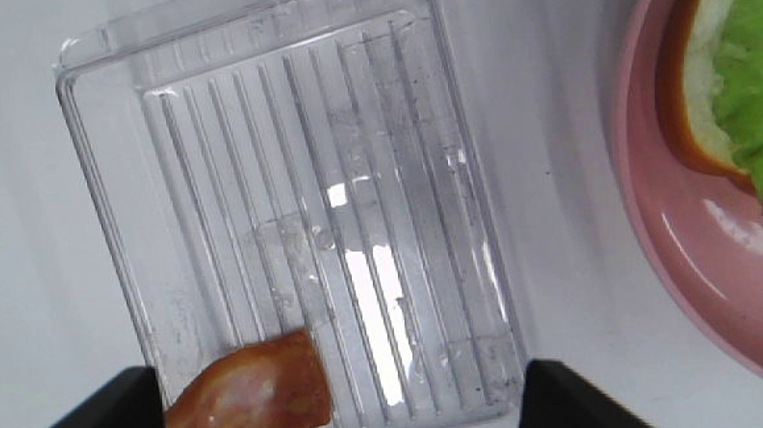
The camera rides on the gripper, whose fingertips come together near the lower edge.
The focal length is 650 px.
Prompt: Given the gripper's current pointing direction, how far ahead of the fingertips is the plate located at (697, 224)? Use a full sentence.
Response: Along the tool axis, the plate located at (697, 224) sits beyond the tool tip by 0.129 metres.

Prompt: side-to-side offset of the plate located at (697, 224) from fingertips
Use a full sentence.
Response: The arm's lateral step to align the jaws with the plate located at (697, 224) is 0.137 metres right.

